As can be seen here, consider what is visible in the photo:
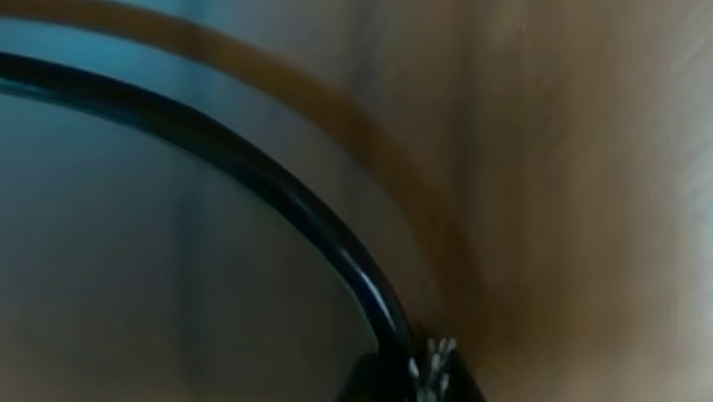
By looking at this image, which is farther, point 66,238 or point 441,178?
point 66,238

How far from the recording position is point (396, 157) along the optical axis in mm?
82

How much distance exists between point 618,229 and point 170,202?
5.7 centimetres

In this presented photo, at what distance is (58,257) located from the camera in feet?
0.339

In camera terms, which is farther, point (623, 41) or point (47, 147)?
point (47, 147)

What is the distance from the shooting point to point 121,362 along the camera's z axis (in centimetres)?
10.9

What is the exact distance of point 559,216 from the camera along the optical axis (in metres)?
0.079

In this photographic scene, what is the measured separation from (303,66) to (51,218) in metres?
0.046

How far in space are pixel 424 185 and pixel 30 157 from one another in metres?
0.055

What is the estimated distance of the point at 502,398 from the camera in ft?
0.304

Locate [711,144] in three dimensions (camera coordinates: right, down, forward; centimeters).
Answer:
(3.8, -0.6, 7.1)

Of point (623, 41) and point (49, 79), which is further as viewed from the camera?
point (49, 79)

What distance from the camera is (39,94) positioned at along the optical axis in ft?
0.301

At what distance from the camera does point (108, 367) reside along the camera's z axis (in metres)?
0.111

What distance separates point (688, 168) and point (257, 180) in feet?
0.166

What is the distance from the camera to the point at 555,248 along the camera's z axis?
0.081 m

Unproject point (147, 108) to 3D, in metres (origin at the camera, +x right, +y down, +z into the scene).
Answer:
(-0.026, -0.012, 0.088)

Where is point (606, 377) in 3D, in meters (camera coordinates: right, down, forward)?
(0.032, 0.023, 0.087)

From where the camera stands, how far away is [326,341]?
0.316 ft

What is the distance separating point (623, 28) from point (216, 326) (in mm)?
68
